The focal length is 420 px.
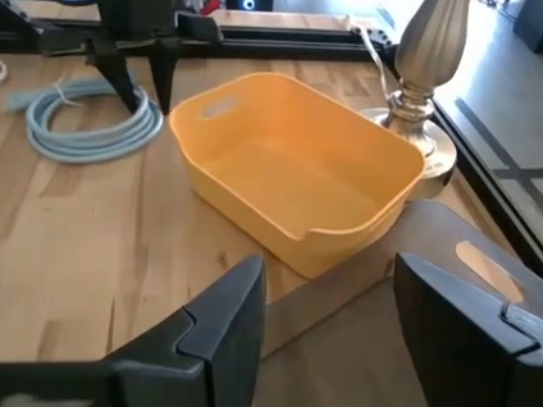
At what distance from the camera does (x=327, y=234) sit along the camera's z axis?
11.38 inches

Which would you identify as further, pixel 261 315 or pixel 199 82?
pixel 199 82

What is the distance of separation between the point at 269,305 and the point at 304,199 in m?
0.126

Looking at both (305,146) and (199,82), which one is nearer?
(305,146)

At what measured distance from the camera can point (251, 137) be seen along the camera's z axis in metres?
0.459

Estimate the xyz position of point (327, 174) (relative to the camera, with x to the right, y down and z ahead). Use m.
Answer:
(0.059, -0.030, 0.436)

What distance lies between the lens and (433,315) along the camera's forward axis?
3.35 inches

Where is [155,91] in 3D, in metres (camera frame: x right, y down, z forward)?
(-0.144, -0.141, 0.537)

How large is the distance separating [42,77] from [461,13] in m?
0.488

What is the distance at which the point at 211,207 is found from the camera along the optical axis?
399 mm

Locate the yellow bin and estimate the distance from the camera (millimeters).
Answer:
(296,156), 455 millimeters

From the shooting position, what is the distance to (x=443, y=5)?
1.095 ft

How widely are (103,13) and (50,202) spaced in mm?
198

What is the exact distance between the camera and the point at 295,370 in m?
0.289

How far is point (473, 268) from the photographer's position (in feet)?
0.971

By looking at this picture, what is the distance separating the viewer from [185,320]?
71mm

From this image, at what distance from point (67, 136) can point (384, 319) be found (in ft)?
1.166

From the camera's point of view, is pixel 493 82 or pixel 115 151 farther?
pixel 493 82
